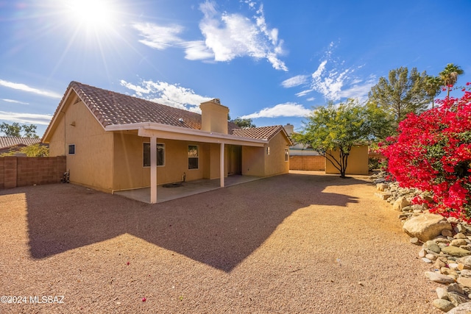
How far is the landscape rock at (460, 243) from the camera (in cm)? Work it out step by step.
Edges: (449, 243), (468, 243)
True size: about 33.9 cm
Size in pixels = 468 - 449 = 19 px
Focal length: about 200 px
Depth = focal length * true size / size in pixels = 200 * 33.9 / 19 = 356.8 cm
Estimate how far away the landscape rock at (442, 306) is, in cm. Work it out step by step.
Edges: (433, 299), (451, 309)
True size: about 23.7 cm
Size in pixels = sqrt((451 - 433)^2 + (309 - 299)^2) = 21 px
Depth = focal length * true size / size in pixels = 200 * 23.7 / 21 = 225.7 cm
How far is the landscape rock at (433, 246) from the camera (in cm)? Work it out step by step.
Edges: (423, 244), (440, 250)
True size: about 33.5 cm
Size in pixels = sqrt((440 - 423)^2 + (250 - 244)^2) = 18 px
Depth = focal length * true size / size in pixels = 200 * 33.5 / 18 = 372.2 cm
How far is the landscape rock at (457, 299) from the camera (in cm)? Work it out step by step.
Edges: (448, 293), (470, 301)
True size: about 29.4 cm
Size in pixels = sqrt((470 - 448)^2 + (301 - 293)^2) = 23 px
Depth = focal length * true size / size in pixels = 200 * 29.4 / 23 = 255.7 cm
